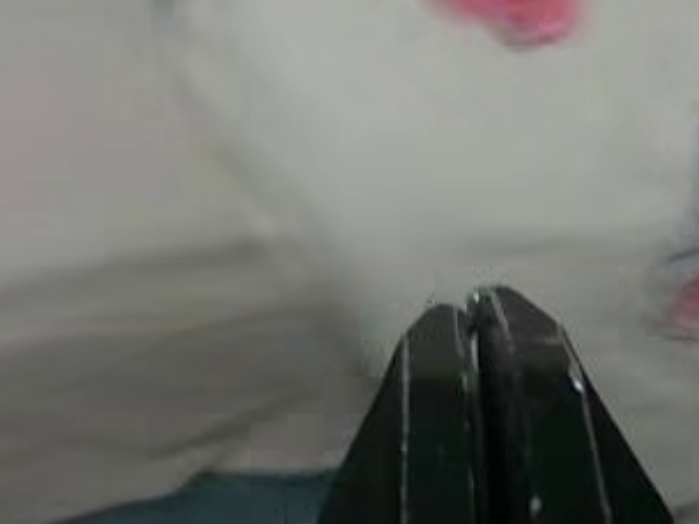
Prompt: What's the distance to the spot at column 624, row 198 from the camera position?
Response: 0.432 meters

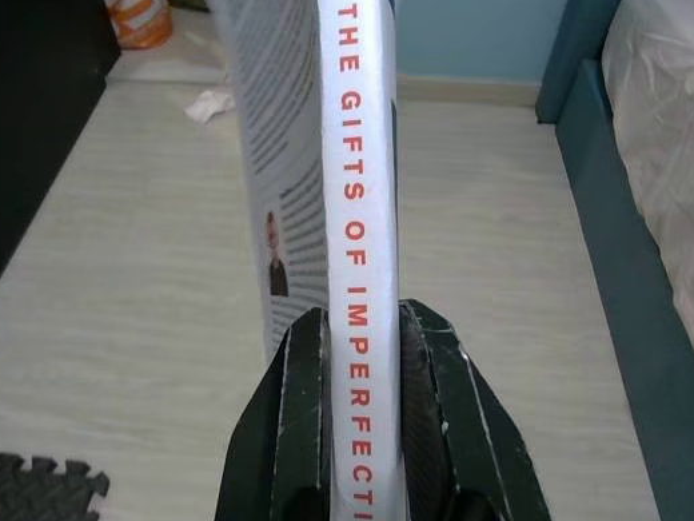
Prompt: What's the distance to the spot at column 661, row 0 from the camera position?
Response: 0.971 meters

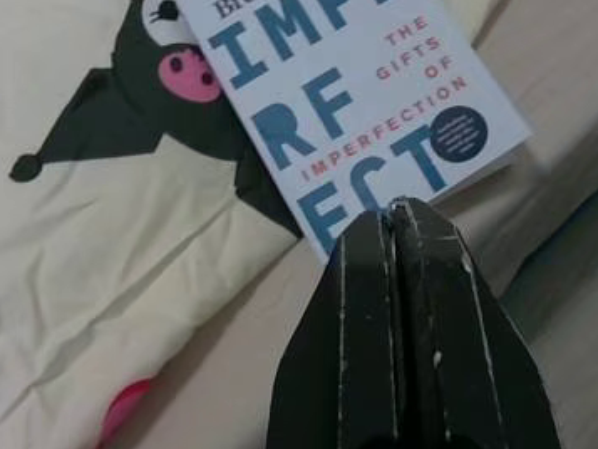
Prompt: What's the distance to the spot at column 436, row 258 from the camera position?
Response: 0.084 meters

